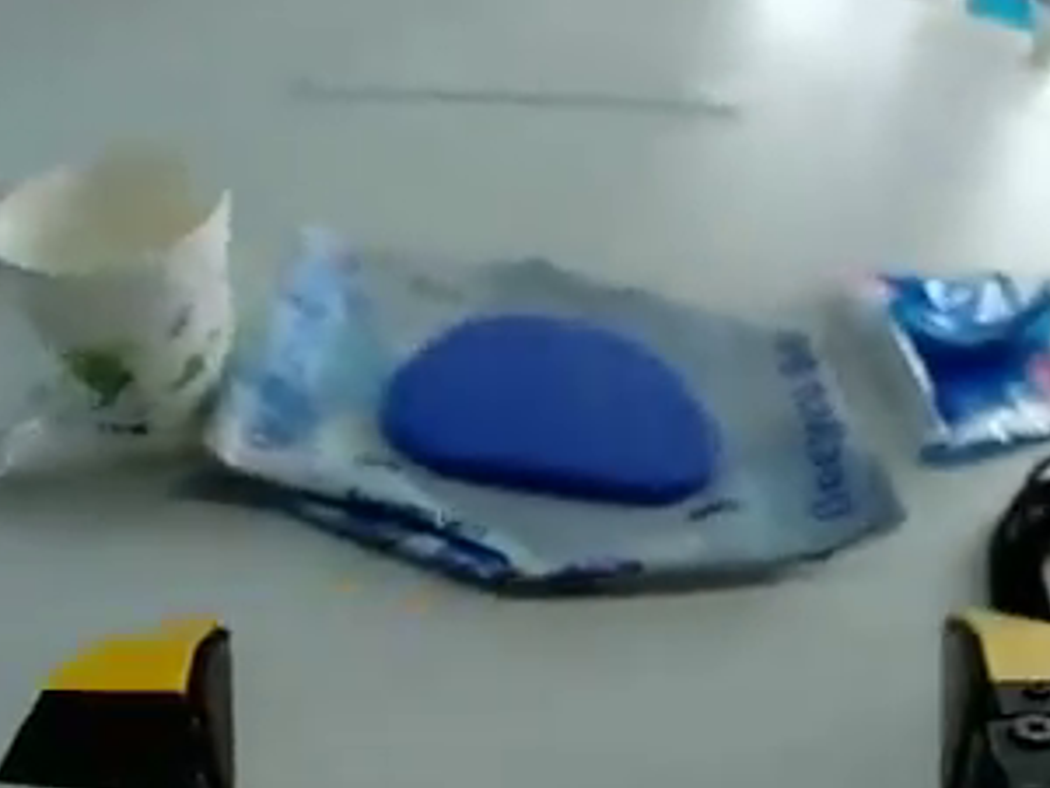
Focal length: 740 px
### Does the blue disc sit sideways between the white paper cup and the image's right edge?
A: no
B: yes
B

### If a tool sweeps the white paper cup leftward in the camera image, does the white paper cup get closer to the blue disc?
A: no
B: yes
A

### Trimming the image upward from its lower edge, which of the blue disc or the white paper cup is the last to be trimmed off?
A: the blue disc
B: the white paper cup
B

